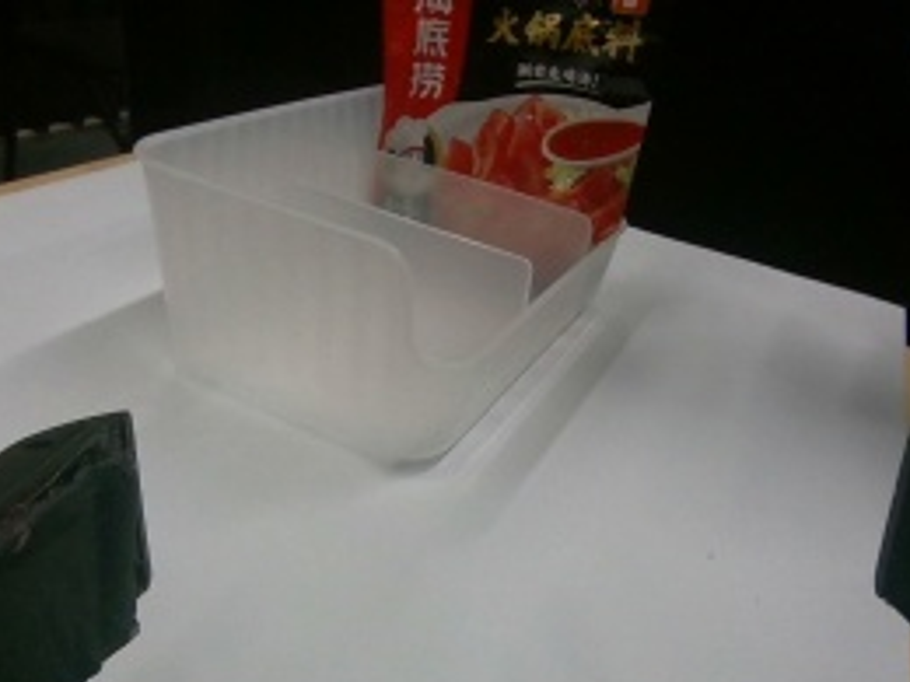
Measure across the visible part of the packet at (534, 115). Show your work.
Physical size ≈ 13.3 cm
Endpoints: (388, 108), (646, 121)
Size in the image = √((646 - 388)² + (121 - 108)²) = 258 px
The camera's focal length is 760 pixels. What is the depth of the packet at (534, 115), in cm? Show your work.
Depth = focal length × physical size / size in the image = 760 × 13.3 / 258 = 39.2 cm
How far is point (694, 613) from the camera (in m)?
0.250
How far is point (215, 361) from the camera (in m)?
0.305
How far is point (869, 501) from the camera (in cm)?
31.6
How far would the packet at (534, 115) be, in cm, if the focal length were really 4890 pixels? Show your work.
Depth = focal length × physical size / size in the image = 4890 × 13.3 / 258 = 252.1 cm
